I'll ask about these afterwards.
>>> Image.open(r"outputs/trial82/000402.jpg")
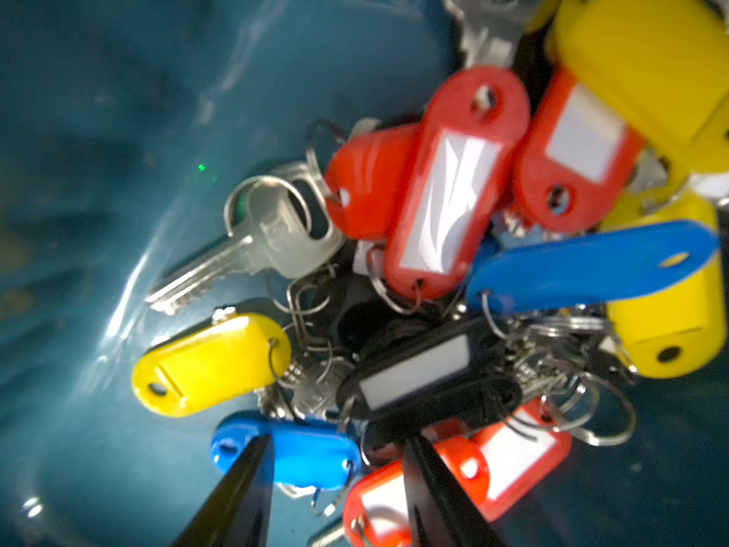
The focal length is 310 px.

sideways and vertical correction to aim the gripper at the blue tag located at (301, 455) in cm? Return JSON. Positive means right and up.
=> {"right_cm": -1.5, "up_cm": -0.2}
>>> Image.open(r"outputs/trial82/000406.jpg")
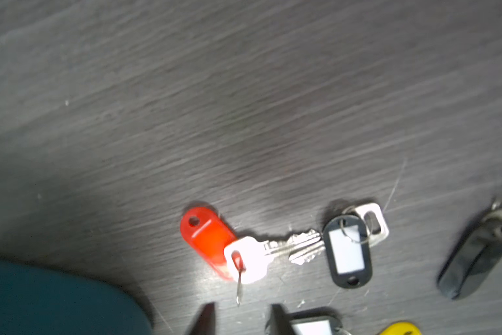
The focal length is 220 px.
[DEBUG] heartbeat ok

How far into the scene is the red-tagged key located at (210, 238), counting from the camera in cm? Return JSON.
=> {"value_cm": 12.3}
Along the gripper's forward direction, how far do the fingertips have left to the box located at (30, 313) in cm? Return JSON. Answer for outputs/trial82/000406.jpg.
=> {"value_cm": 0.8}
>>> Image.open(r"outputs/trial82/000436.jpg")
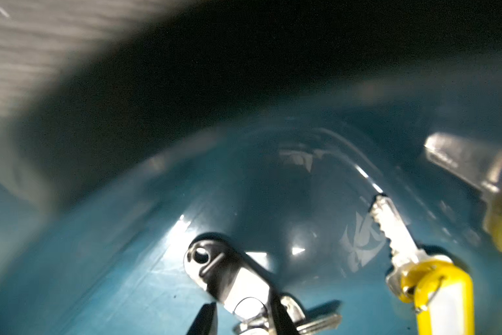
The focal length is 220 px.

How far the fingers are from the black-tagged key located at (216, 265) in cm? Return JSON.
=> {"value_cm": 2.4}
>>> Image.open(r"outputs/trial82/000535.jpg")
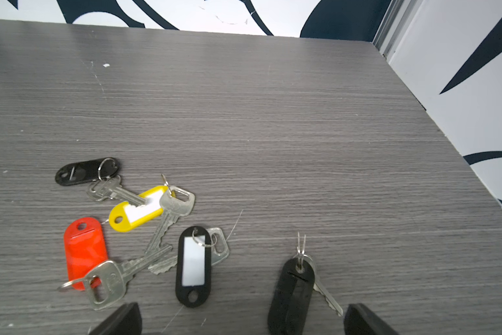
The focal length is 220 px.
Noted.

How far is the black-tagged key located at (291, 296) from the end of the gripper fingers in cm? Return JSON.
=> {"value_cm": 5.3}
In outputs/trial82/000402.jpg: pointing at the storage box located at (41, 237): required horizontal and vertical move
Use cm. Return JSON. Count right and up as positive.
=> {"right_cm": -5.8, "up_cm": 6.8}
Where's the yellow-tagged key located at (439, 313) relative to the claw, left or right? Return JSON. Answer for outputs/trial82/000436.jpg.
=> {"value": "right"}
